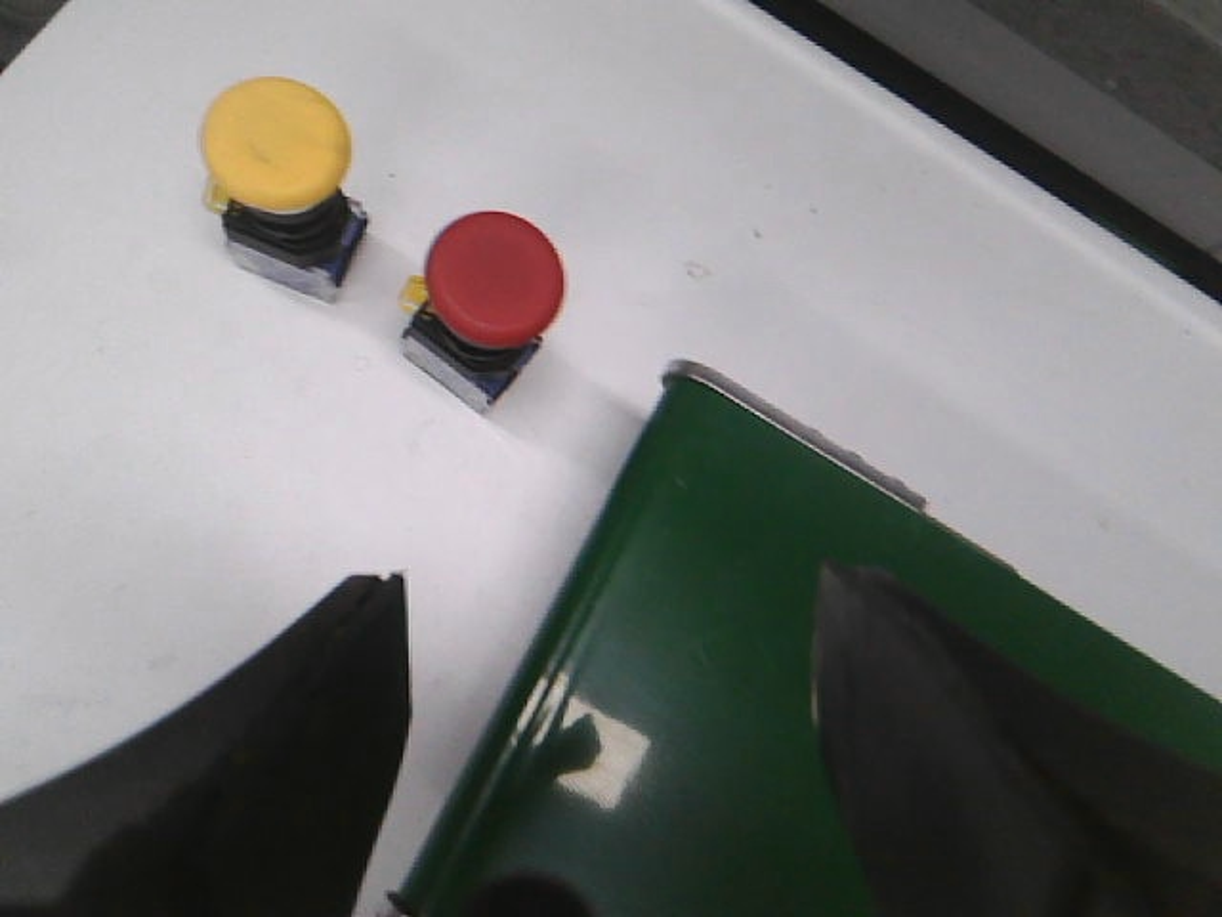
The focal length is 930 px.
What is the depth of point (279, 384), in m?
0.309
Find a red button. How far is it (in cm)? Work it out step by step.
Pixel: (493, 276)
Edges: (426, 280), (562, 280)
Apparent size = 562 - 426 = 136 px
Actual size ≈ 3.7 cm
Distance from the camera = focal length · actual size / apparent size = 930 · 3.7 / 136 = 25.3 cm
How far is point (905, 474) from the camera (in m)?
0.348
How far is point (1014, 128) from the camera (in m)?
0.389
